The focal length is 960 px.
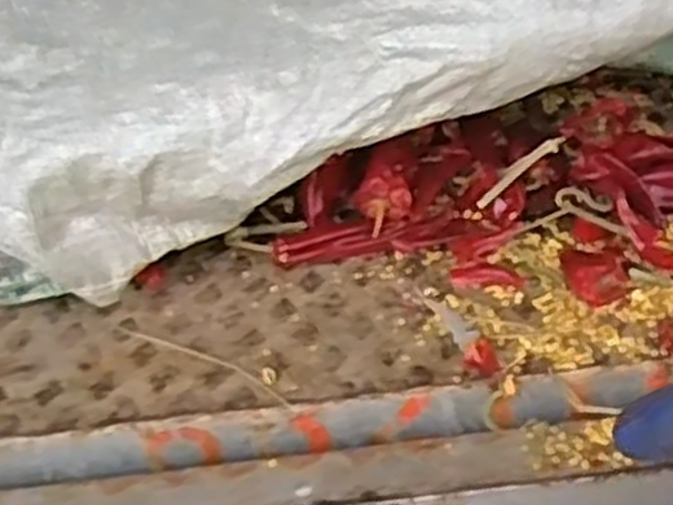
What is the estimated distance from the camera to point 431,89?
451 millimetres

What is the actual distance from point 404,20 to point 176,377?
0.641 ft

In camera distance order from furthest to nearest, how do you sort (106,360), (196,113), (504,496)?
(106,360) > (196,113) > (504,496)

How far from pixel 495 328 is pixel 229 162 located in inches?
5.56

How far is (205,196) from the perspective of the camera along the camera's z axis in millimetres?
446

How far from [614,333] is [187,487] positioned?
199 mm

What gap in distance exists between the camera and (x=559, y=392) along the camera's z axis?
1.365 feet

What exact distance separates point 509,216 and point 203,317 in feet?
0.535

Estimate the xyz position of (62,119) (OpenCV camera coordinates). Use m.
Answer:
(-0.115, -0.056, 0.435)

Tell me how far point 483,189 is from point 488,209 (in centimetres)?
1.1

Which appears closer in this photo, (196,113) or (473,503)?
(473,503)

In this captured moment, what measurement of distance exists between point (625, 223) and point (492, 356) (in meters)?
0.102

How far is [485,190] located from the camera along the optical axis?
0.495m

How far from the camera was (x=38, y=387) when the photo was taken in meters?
0.468

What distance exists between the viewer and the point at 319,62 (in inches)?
17.41

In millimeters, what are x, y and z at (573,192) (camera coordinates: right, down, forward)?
(117, -30, 466)

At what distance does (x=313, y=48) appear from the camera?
44.5cm

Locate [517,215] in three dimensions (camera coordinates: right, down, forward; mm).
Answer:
(94, -19, 493)

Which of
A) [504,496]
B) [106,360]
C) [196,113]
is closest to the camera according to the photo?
[504,496]

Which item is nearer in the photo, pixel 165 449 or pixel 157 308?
pixel 165 449

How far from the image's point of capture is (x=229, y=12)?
1.516 feet

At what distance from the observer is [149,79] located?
0.439 m
